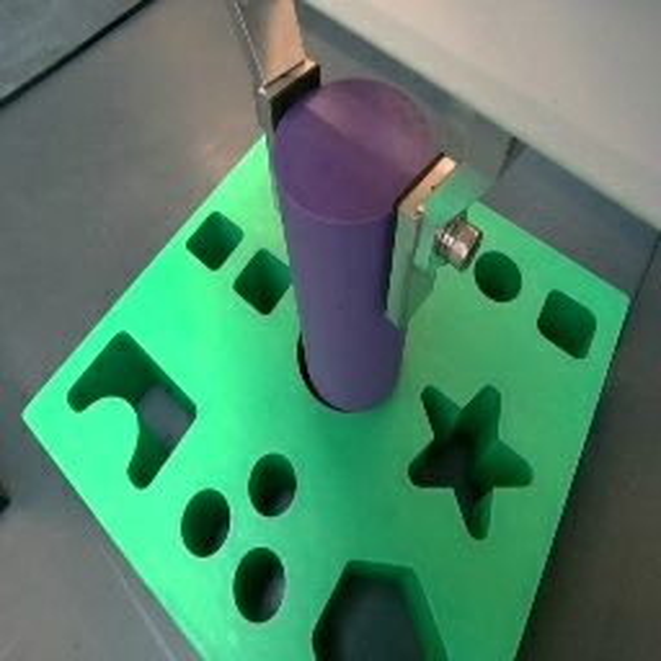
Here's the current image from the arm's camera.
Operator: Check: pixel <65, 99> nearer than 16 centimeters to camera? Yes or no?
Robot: No
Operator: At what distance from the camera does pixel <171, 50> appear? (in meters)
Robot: 0.41 meters.
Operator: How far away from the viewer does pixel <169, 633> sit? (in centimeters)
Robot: Roughly 21 centimeters from the viewpoint.
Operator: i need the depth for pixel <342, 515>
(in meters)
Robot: 0.18 meters, roughly.
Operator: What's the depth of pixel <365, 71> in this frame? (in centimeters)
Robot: Around 39 centimeters.
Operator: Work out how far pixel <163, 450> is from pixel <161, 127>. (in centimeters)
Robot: 24 centimeters or so.
